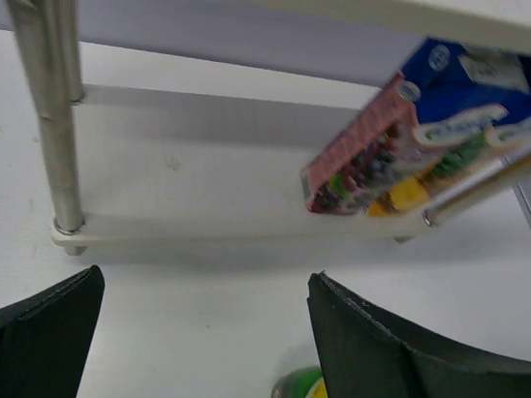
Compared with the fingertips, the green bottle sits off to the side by 82 millimetres right.
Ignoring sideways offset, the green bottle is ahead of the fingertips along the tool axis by 28 millimetres.
